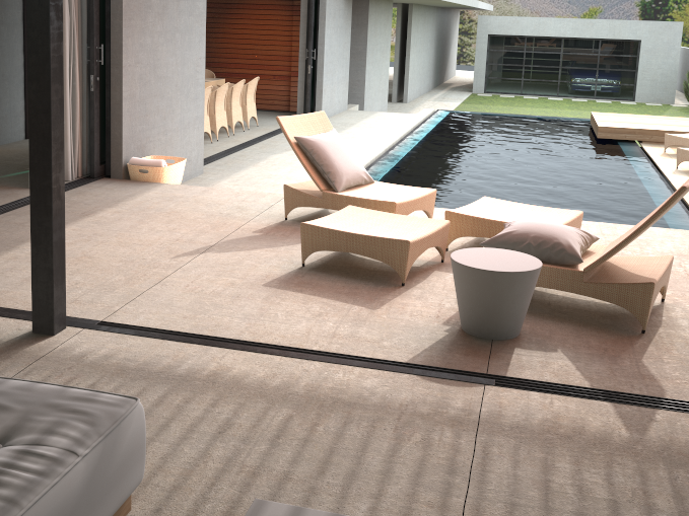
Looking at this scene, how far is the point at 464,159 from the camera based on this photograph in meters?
12.7

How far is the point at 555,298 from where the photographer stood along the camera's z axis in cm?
555

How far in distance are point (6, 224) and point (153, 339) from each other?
2750mm

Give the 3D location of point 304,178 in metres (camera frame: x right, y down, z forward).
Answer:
(-0.47, -0.94, 10.65)

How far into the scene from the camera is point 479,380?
4.20m

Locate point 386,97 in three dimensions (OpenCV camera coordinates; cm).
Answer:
(109, -418, 2323)

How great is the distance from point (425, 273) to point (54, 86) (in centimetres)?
277

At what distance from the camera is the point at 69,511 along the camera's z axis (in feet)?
7.97

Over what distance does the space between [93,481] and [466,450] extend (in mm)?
1531

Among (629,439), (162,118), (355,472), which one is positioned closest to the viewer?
(355,472)

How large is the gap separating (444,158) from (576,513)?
981cm

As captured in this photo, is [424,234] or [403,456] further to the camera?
[424,234]

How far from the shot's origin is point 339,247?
5.77 metres

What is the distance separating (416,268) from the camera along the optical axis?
6036mm

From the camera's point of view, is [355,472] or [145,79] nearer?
[355,472]

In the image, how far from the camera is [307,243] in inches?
231

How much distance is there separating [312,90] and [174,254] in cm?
1081

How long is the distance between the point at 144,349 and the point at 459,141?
10.9 metres

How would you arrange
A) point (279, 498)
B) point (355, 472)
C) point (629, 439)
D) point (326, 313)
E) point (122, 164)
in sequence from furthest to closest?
point (122, 164) > point (326, 313) > point (629, 439) > point (355, 472) > point (279, 498)

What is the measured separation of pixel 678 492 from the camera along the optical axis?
11.0 ft

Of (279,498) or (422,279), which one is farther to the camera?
(422,279)

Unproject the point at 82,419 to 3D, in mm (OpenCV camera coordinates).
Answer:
(-780, 480, 2676)

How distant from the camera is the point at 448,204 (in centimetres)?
964
